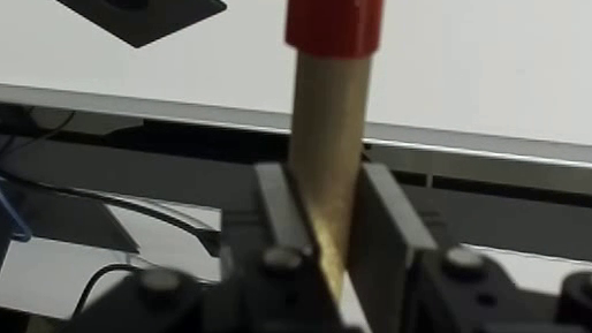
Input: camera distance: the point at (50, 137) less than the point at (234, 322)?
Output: No.
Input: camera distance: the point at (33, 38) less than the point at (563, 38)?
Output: No.
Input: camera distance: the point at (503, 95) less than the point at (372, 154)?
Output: Yes.
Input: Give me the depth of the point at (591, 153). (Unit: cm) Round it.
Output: 49 centimetres.
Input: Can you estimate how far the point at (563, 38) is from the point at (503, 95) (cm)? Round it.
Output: 6 centimetres.
